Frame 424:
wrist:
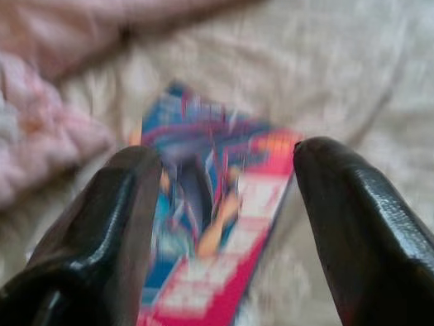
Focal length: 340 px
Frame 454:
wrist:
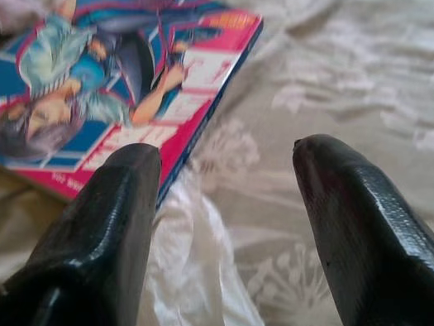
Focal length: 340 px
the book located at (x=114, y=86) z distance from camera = 22.7 centimeters.
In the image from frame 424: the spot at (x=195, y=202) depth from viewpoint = 27.0 centimeters.
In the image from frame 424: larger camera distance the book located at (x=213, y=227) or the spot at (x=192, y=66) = The spot at (x=192, y=66).
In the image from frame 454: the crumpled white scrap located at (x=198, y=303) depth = 18.2 centimeters.
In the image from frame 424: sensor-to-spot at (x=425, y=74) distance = 38.8 centimeters.
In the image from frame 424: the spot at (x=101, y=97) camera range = 34.1 centimeters.
